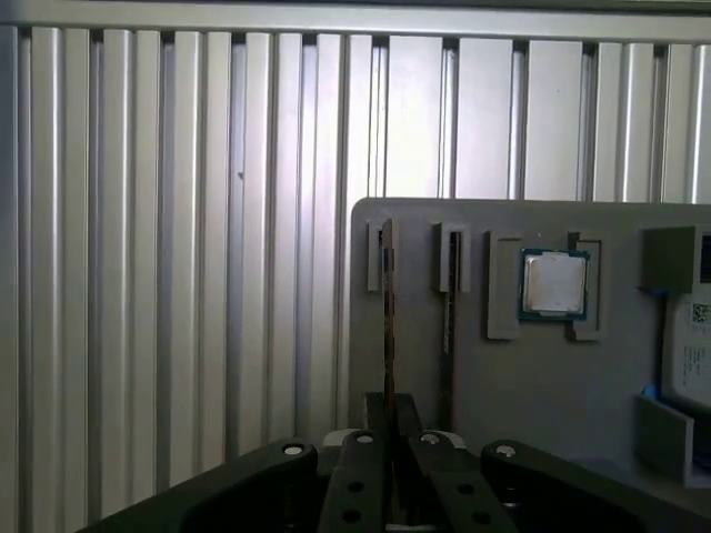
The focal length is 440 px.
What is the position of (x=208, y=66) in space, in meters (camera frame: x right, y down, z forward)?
(-0.083, -0.115, 0.244)

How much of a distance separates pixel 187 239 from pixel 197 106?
75 millimetres

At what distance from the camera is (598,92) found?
243 mm

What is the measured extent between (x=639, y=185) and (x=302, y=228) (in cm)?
19.1

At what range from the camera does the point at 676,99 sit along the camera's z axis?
0.800 feet

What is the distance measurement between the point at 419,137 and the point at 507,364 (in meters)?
0.14

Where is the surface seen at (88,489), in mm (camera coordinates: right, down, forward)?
(-155, 127, 252)

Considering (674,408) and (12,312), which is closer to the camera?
(674,408)

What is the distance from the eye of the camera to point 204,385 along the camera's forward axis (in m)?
0.25

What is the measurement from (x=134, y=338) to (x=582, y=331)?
0.25m

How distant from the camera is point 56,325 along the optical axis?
9.79 inches

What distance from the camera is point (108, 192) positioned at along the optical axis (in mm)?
246

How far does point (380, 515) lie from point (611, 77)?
0.26 meters

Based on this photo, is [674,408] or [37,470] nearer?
[674,408]

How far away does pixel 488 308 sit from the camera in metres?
0.23

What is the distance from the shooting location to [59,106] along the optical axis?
0.803ft

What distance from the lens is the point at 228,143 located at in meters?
0.24

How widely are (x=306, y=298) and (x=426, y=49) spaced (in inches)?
6.08

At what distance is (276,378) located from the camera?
0.818 feet

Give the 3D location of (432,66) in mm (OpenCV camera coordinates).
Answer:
(43, -114, 244)

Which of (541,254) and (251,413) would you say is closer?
(541,254)
